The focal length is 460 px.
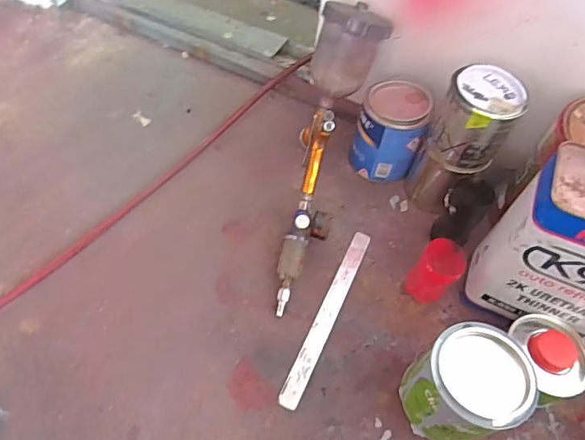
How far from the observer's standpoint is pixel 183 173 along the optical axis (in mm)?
771

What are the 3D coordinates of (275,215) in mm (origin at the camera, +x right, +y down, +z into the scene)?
(-28, -8, 754)

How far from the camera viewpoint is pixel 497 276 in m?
0.612

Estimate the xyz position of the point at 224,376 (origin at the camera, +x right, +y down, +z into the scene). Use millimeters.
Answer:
(-89, 204, 601)

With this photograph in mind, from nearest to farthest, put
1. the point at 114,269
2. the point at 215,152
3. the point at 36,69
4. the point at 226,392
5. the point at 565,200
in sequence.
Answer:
the point at 565,200
the point at 226,392
the point at 114,269
the point at 215,152
the point at 36,69

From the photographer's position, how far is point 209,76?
92.6cm

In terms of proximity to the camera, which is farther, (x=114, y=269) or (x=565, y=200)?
(x=114, y=269)

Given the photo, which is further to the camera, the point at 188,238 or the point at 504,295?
the point at 188,238

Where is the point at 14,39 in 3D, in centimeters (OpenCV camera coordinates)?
(-59.4, -38.7, 95.0)

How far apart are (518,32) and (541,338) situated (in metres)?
0.414

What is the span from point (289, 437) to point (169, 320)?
21.7cm

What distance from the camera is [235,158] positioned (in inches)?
32.14

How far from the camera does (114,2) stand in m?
1.009

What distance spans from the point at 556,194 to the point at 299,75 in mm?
543

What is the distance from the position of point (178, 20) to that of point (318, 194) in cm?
51.6

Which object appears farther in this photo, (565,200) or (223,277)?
(223,277)

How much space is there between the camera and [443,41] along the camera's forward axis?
713 millimetres

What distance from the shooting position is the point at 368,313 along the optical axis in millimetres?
667

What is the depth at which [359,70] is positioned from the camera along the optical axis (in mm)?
704

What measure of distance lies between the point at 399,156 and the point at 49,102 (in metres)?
0.651

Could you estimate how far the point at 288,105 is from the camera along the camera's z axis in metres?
0.896

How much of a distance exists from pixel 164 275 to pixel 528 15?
61.9 cm

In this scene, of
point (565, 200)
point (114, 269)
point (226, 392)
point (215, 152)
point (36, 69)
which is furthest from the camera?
point (36, 69)
